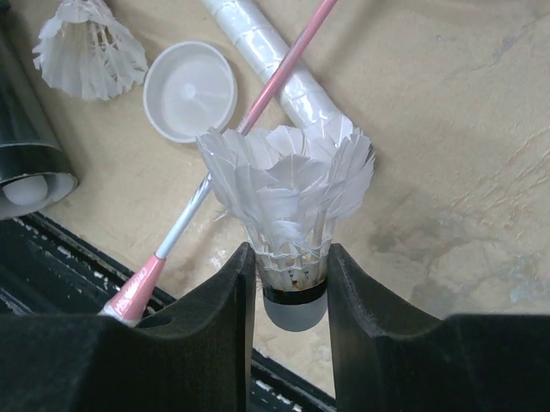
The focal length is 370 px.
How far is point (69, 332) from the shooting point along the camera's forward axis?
1.35 inches

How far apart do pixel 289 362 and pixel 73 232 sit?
0.627ft

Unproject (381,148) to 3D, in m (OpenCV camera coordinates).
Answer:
(0.064, -0.035, 0.221)

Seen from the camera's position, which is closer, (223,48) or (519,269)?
(519,269)

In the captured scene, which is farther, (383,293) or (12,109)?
(12,109)

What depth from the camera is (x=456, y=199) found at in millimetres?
208

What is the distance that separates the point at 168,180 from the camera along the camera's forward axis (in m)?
0.268

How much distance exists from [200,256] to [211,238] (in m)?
0.015

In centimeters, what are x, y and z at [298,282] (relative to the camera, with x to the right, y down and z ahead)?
(0.9, 2.7, 13.3)

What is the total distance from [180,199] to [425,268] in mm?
167

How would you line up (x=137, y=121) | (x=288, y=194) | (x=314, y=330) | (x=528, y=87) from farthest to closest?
1. (x=137, y=121)
2. (x=314, y=330)
3. (x=528, y=87)
4. (x=288, y=194)

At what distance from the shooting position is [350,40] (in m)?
0.226

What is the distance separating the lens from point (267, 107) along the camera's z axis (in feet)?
0.796

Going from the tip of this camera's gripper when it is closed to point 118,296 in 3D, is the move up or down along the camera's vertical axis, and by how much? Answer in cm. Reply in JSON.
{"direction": "down", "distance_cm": 4.0}

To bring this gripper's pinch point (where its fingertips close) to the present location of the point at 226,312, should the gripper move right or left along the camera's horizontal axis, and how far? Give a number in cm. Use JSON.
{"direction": "left", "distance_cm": 1.8}

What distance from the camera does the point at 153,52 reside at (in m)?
0.269

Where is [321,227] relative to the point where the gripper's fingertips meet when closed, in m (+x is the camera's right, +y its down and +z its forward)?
(0.009, -0.010, -0.021)

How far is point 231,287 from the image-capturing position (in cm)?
9.6

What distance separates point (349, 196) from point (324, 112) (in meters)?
0.092

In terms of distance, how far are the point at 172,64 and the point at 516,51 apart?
212 mm

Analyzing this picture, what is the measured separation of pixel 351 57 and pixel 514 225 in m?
0.136

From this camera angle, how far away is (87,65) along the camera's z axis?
0.270 metres

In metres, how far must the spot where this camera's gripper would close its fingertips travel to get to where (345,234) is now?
0.088

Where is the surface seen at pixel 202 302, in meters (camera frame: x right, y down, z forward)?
(-0.017, 0.022, 0.087)

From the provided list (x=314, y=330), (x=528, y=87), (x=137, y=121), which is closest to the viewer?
(x=528, y=87)

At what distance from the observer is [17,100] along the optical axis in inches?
10.07
